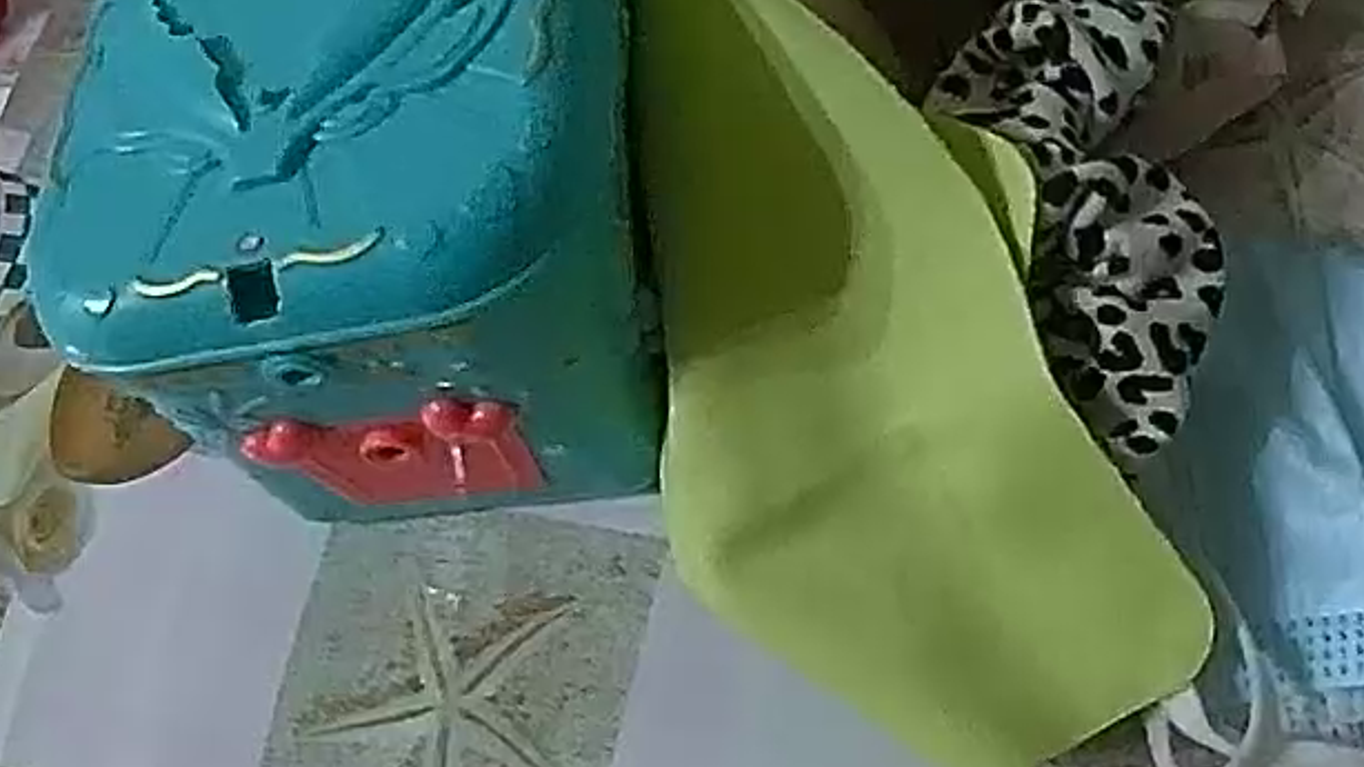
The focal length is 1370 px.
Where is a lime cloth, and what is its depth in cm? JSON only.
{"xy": [885, 494], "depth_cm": 19.3}
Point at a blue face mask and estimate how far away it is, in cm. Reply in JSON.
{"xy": [1329, 485], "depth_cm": 19.3}
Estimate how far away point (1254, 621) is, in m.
0.20
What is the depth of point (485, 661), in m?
0.22
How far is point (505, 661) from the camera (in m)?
0.22
